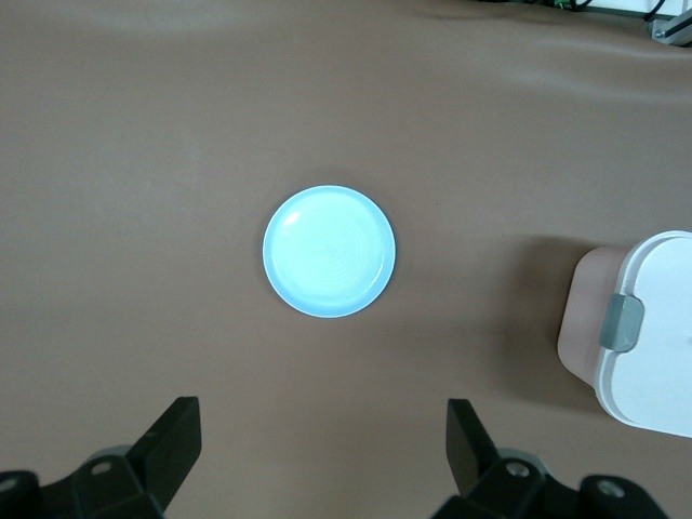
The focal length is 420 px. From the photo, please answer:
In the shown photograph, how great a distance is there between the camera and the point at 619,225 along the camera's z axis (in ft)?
2.069

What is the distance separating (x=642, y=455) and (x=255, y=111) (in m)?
0.796

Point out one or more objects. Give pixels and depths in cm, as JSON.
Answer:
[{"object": "table", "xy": [321, 443], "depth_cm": 62.9}]

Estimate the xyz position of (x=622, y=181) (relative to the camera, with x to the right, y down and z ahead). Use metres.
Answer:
(0.411, -0.125, 0.625)

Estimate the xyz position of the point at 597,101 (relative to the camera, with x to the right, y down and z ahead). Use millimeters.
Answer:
(366, -241, 613)

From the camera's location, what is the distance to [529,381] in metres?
0.641

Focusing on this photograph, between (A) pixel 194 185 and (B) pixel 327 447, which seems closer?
(A) pixel 194 185

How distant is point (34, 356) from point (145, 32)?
481mm

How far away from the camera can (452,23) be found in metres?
0.592

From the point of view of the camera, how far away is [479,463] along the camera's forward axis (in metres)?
0.114

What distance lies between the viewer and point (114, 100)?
0.574m

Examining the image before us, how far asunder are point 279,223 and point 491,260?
0.315 metres

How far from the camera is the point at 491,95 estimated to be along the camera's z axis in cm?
60.4

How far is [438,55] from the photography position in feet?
1.952

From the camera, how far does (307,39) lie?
1.911 ft

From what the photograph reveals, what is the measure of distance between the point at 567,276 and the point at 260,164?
1.590 feet
